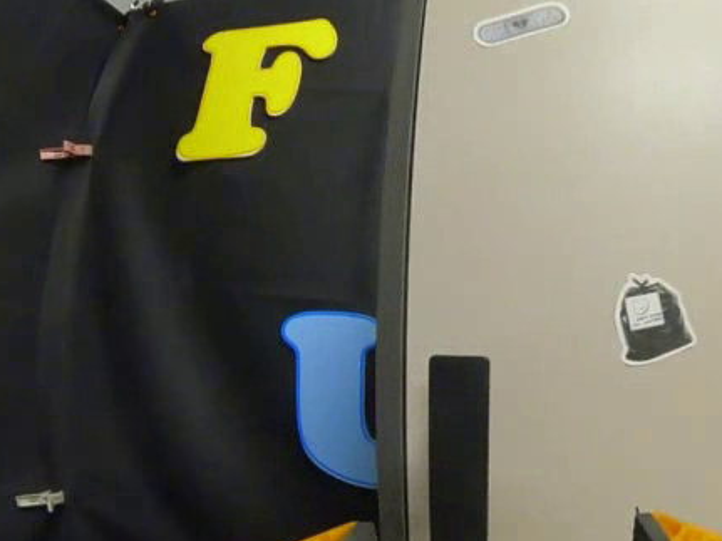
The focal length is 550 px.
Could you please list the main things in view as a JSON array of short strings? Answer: ["yellow letter F", "blue letter, partly hidden", "black cloth", "reddish clip", "silver-coloured clip", "pale grey panel", "black vertical strip", "bandage-shaped sticker", "black bag sticker", "orange gripper tips"]
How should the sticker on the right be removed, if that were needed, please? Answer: Peel it slowly from one edge.
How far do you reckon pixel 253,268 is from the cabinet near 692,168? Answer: 0.727 m
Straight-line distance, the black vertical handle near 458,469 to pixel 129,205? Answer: 0.912 m
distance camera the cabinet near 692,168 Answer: 0.228 m
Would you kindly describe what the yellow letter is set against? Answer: The yellow letter is set against a hanging black cloth.
